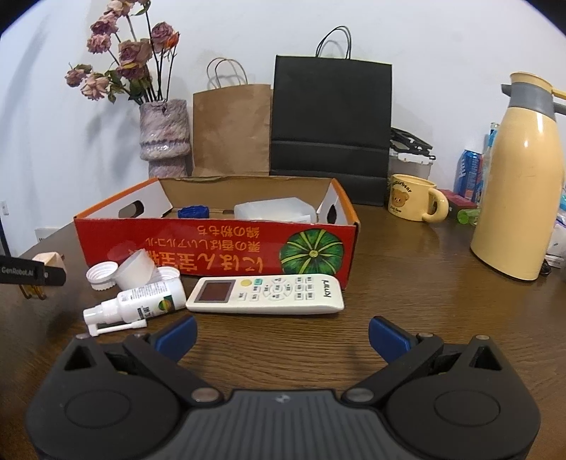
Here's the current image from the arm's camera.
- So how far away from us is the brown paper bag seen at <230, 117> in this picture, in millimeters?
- 543 millimeters
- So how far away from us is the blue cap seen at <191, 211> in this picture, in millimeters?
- 406 millimeters
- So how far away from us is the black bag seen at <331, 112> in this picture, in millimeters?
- 476 millimeters
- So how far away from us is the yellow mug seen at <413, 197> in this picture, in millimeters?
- 449 millimeters
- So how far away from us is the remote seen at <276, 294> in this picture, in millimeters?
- 215 millimeters
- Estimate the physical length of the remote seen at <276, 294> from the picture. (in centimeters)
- 13.3 centimeters
